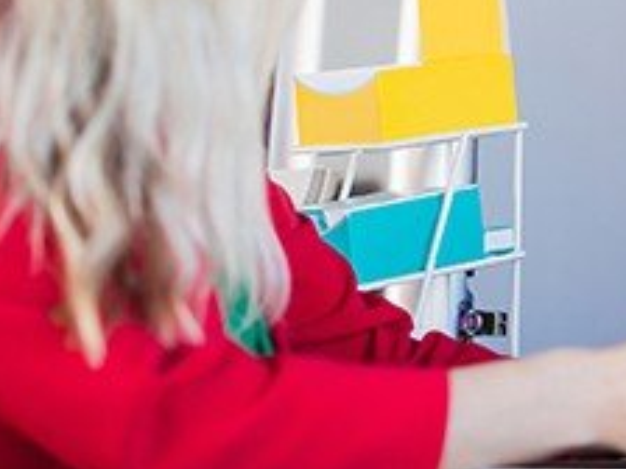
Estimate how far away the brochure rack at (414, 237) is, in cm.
216.2
